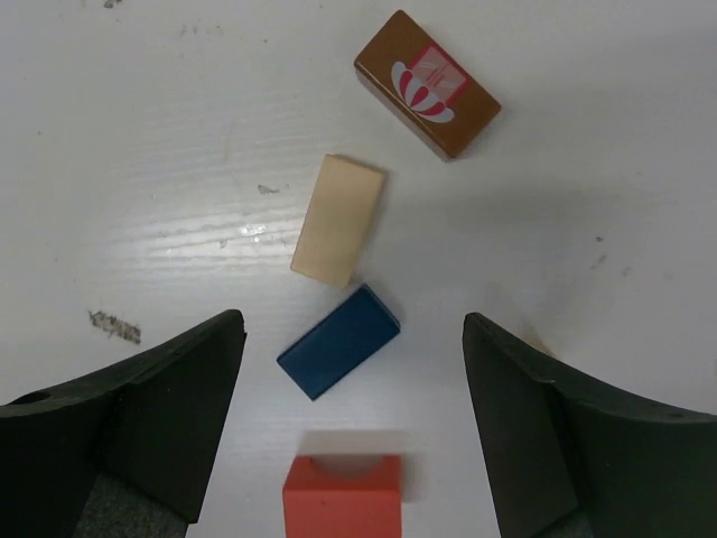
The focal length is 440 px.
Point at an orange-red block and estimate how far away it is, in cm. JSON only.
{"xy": [327, 504], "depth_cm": 21.7}
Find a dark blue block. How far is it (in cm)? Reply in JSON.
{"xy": [362, 325], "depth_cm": 21.8}
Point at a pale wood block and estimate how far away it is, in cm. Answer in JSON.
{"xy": [347, 191], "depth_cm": 20.8}
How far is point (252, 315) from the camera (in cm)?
23.4
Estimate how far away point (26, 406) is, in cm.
7.0
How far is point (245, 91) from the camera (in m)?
0.217
